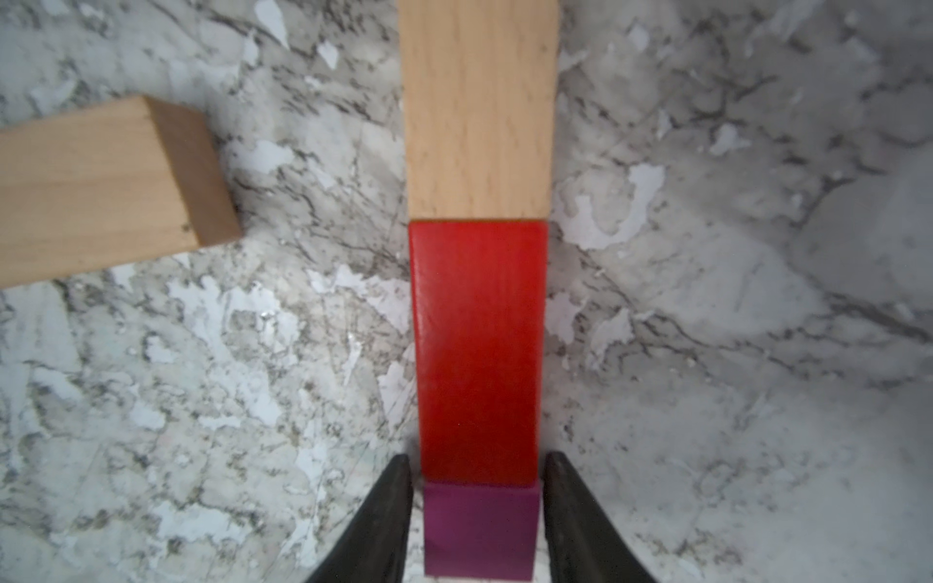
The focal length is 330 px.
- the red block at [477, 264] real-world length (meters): 0.061
